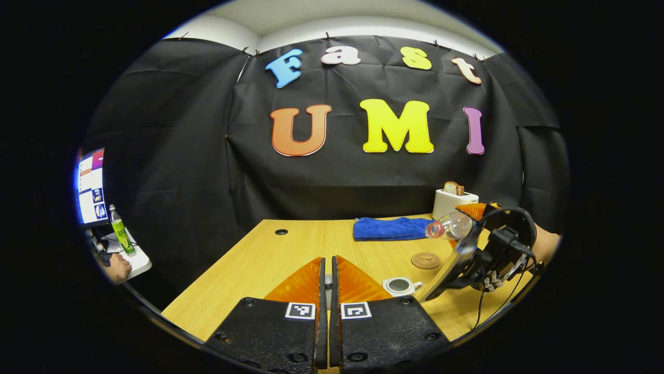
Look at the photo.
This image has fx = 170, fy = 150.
**Question:** Determine whether the spot at 363,230 is located at a distance greater than 300 mm from the camera.
**Answer:** yes

**Question:** Tell me how far it is between the spot at 326,286 and the spot at 420,197.
**Answer:** 756 mm

**Question:** dist the spot at 433,136 to the spot at 330,142?
**Answer:** 511 mm

**Question:** How far is the spot at 348,89 to the spot at 414,120?
**Answer:** 376 mm

**Question:** How much distance separates the camera from the spot at 414,120?
**Answer:** 656 mm

**Question:** Depth of the spot at 420,197 from the viewer?
**Answer:** 710 mm

**Question:** Looking at this photo, what's the depth of the spot at 326,286?
**Answer:** 94 mm

**Question:** What's the distance to the spot at 348,89 from the camera position?
**Answer:** 694 mm

